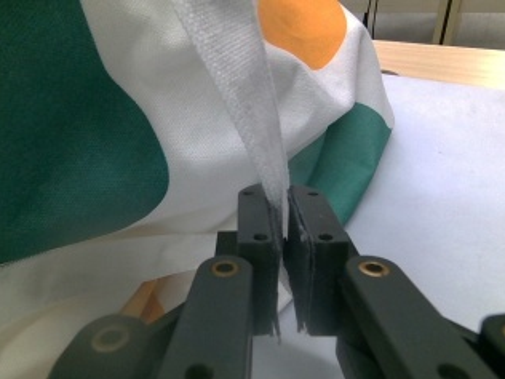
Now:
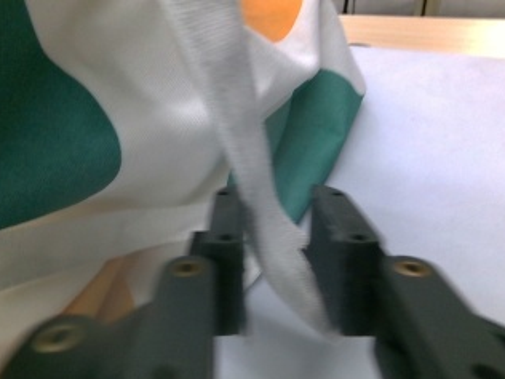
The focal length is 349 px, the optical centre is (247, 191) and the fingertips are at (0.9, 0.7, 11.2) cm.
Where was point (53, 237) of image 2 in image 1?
[98, 259]
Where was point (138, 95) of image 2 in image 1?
[186, 121]
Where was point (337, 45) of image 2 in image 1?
[373, 81]
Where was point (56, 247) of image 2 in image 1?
[100, 268]
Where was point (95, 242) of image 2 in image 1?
[136, 263]
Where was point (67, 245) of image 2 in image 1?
[110, 266]
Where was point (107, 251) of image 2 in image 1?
[147, 273]
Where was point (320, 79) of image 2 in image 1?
[354, 113]
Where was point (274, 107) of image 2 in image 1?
[309, 141]
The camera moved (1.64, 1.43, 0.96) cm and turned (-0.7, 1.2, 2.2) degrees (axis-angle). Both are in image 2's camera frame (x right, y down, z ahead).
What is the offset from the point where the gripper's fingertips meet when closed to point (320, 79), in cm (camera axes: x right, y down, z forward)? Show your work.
In image 1: (354, 113)
Lens distortion: small
Without the rotation = (354, 113) rotated by (0.7, -1.2, -2.2) degrees = (343, 105)
Disparity in y = 105 - 79 = 26 px
Pixels from centre = 105 - 191 = -86 px
Depth = (focal length * move down - pixels from centre * move ahead) / disparity = (349 * 1.43 - (-86) * 0.96) / 26 = (499.07 - (-82.56)) / 26 = 581.63 / 26 = 22.4 cm
Right of the camera = (x - centre x) * depth / focal length = (320 - 247) * 22.4 / 349 = 4.7 cm
Down from the camera = (y - centre y) * depth / focal length = (79 - 191) * 22.4 / 349 = -7.2 cm
From the fingertips = (right, down, depth) - fingertips = (4.7, -7.2, 22.4) - (0.9, 0.7, 11.2) = (3.8, -7.9, 11.2) cm
Between the fingers? no
